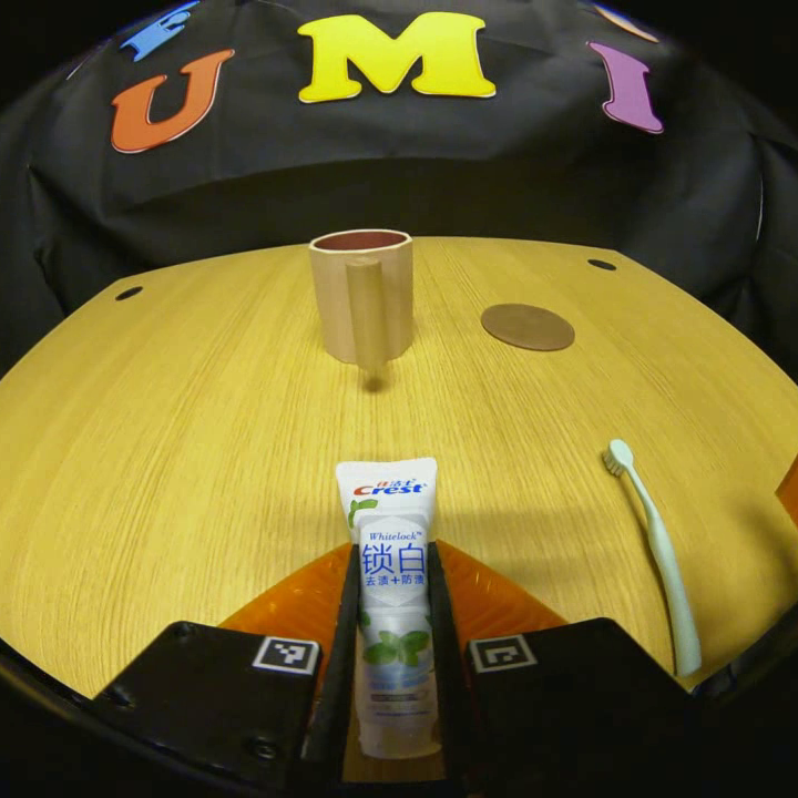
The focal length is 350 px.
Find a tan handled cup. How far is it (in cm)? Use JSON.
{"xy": [362, 267], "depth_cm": 20.5}
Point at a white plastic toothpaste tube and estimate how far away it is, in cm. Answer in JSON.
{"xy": [387, 489], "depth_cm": 15.9}
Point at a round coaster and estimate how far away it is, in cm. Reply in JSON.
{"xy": [525, 325], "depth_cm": 32.6}
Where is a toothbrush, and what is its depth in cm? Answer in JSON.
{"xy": [619, 458], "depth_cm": 18.7}
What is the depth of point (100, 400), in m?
0.25
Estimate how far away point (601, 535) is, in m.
0.16
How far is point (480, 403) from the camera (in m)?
0.24
